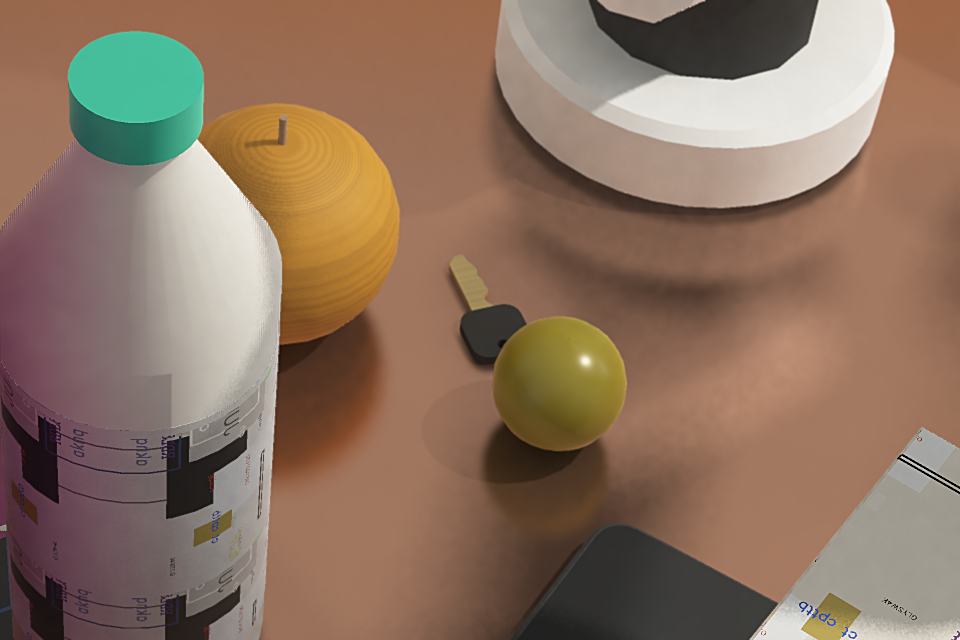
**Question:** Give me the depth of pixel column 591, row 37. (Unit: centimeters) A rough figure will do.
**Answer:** 86 cm

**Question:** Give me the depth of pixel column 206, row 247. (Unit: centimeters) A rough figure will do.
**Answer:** 61 cm

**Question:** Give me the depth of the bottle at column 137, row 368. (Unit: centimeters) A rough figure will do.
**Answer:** 61 cm

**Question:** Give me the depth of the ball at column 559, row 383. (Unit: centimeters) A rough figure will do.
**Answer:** 76 cm

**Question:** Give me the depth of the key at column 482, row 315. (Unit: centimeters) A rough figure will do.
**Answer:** 82 cm

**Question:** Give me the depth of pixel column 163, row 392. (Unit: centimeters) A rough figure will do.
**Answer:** 61 cm

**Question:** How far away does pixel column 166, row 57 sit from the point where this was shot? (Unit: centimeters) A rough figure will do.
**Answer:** 59 cm

